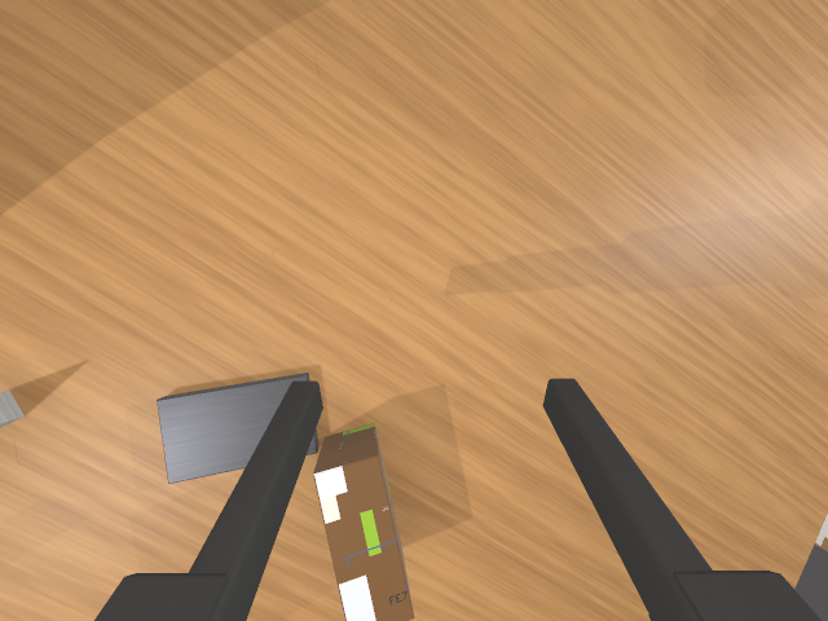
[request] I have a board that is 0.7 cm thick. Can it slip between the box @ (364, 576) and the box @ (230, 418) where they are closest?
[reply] No.
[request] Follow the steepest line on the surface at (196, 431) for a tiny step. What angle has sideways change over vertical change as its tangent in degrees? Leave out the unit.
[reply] 90
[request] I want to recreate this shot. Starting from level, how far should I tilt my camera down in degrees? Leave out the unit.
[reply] 80
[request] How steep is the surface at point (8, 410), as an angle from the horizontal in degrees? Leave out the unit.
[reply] 90
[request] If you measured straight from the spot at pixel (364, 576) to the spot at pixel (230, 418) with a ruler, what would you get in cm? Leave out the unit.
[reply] 11.6
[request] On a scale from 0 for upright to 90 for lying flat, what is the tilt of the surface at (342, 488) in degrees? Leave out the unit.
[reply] 90
